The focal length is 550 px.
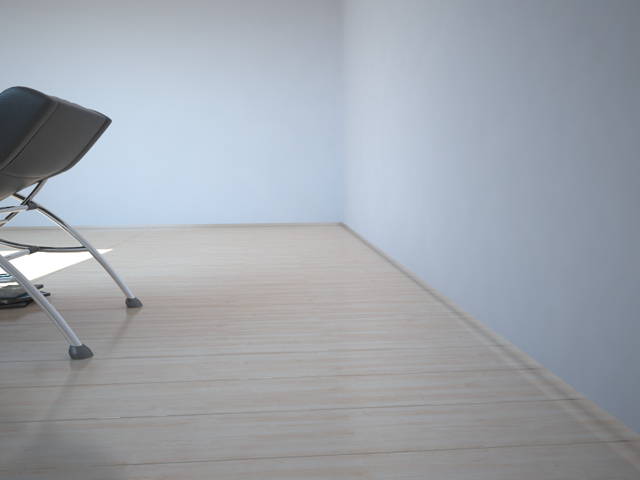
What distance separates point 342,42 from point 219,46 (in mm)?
1462

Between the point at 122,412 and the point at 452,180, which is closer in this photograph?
the point at 122,412

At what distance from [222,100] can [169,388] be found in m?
5.41

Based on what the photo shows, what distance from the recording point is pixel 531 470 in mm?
1212

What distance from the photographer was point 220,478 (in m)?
1.19

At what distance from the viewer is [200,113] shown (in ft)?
21.7

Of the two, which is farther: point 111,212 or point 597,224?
point 111,212

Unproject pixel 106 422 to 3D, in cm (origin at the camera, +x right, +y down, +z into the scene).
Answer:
(-56, 48, 146)

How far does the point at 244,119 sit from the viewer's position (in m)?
6.66

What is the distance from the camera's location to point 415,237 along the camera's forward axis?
10.8 ft

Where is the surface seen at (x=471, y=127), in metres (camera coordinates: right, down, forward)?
(0.64, -0.47, 2.35)

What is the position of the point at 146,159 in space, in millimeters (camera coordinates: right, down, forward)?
(-2074, -968, 6628)

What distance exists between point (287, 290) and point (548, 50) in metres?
1.87

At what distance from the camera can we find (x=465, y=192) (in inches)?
95.5

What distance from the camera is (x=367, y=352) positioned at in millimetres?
2013

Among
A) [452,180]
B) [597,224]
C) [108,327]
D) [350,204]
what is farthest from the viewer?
[350,204]

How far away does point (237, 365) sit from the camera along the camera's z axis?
6.20 ft

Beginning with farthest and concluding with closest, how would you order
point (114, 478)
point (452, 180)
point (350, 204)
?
1. point (350, 204)
2. point (452, 180)
3. point (114, 478)

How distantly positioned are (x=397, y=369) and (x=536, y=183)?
753mm

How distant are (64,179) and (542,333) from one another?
6191mm

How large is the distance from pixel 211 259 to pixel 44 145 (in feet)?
7.27

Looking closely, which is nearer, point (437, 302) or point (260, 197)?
point (437, 302)

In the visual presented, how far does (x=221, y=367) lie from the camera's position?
1874mm
